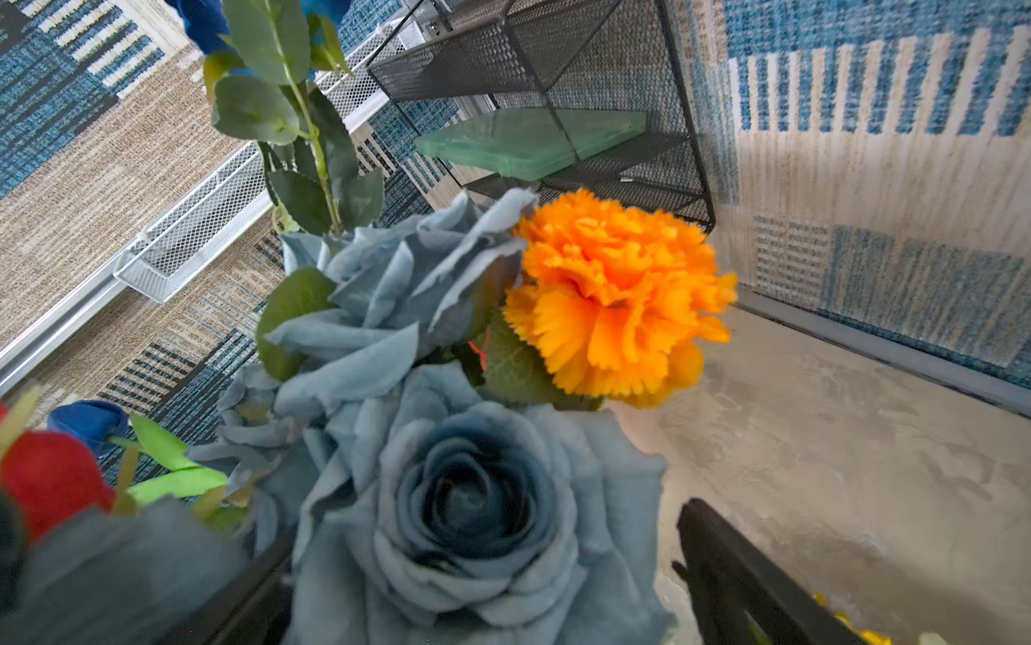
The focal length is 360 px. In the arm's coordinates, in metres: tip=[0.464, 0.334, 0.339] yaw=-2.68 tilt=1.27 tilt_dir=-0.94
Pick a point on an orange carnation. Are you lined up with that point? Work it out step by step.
Orange carnation: pixel (621, 283)
Going straight down, the gripper lands at: (691, 641)
Offset right in the picture ≈ 0.045 m (as if seen from straight overhead; perspective puts the point's pixel left of the landing spot)
Offset up in the picture ≈ 0.035 m
Picture right, in the arm's axes = (cos(yaw), sin(yaw)) = (cos(-2.68), sin(-2.68)) = (-0.895, -0.445)
Picture up, in the arm's axes = (-sin(yaw), cos(yaw)) = (0.445, -0.895)
Move = offset right * picture right + offset up * picture up = 0.045 * (-0.895, -0.445) + 0.035 * (0.445, -0.895) = (-0.025, -0.051) m
Target = tip + move = (0.464, 0.334) + (-0.025, -0.051) = (0.439, 0.283) m
Distance to move = sqrt((-0.025)^2 + (-0.051)^2) = 0.057 m
Lined up (within 0.02 m)? 0.057 >= 0.02, so no
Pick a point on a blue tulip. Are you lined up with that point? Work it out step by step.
Blue tulip: pixel (205, 30)
Going straight down, the gripper lands at: (691, 641)
Offset right in the picture ≈ -0.079 m
Offset up in the picture ≈ 0.153 m
Picture right, in the arm's axes = (cos(yaw), sin(yaw)) = (cos(-2.68), sin(-2.68)) = (-0.895, -0.445)
Picture up, in the arm's axes = (-sin(yaw), cos(yaw)) = (0.445, -0.895)
Move = offset right * picture right + offset up * picture up = -0.079 * (-0.895, -0.445) + 0.153 * (0.445, -0.895) = (0.139, -0.102) m
Target = tip + move = (0.464, 0.334) + (0.139, -0.102) = (0.603, 0.232) m
Distance to move = sqrt(0.139^2 + (-0.102)^2) = 0.172 m
Lined up (within 0.02 m)? 0.172 >= 0.02, so no
